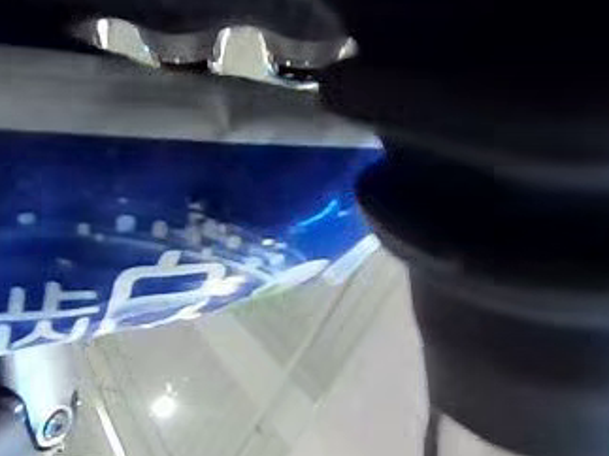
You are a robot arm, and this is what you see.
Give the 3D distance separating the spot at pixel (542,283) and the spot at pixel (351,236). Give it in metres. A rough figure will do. 0.05 metres
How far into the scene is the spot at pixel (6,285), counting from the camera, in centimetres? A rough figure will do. 10 centimetres
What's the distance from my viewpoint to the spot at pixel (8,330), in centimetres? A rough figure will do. 11 centimetres
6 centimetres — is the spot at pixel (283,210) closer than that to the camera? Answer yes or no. No
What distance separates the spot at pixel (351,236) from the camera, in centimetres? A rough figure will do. 14 centimetres
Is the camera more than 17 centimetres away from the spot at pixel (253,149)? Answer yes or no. No
